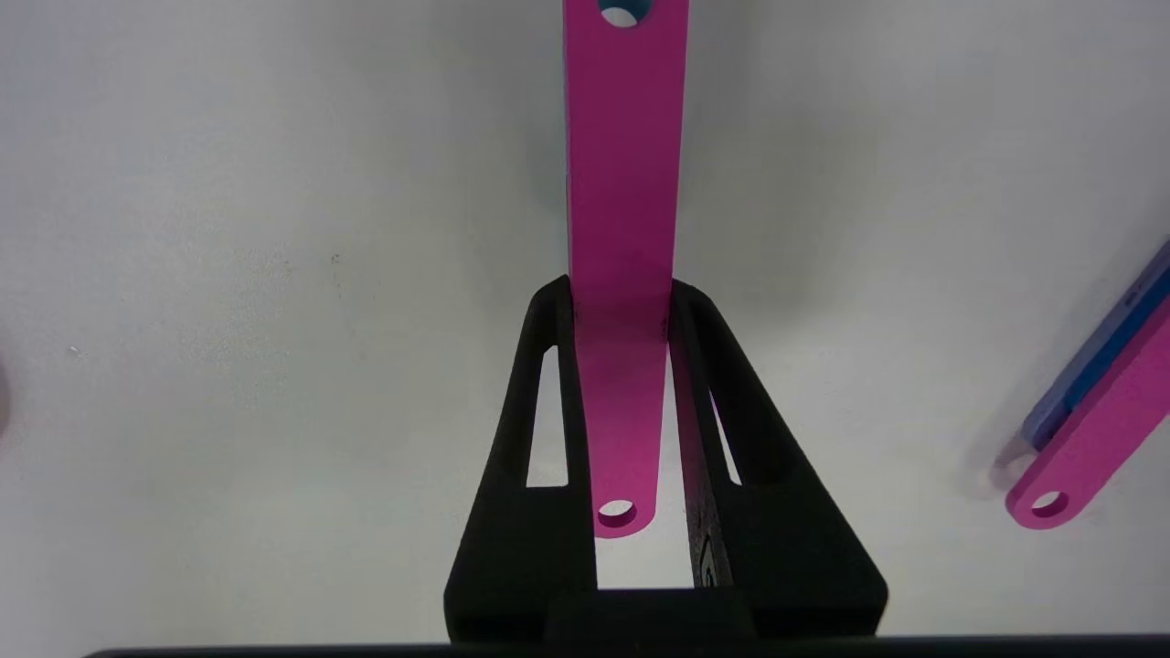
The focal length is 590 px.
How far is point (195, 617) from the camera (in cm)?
19.1
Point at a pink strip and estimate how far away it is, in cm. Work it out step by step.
Pixel: (622, 184)
Edge pixels: (570, 269), (672, 269)
Span in the image = 672 − 570 = 102 px
Real span ≈ 1.9 cm
Distance = focal length × real span / span in the image = 590 × 1.9 / 102 = 11.0 cm
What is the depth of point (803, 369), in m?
0.153
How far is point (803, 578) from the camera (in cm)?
6.6
